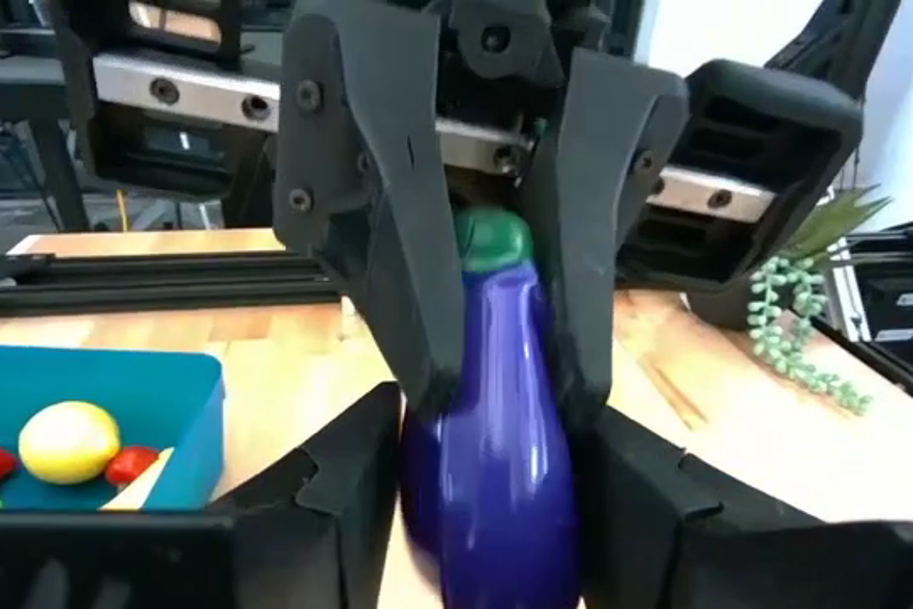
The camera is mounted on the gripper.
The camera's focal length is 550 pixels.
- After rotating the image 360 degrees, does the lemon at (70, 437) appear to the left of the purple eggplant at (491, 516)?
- Yes
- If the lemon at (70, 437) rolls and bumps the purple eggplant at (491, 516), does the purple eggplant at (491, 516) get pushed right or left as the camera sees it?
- Right
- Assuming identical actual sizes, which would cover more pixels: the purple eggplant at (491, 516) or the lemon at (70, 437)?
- The purple eggplant
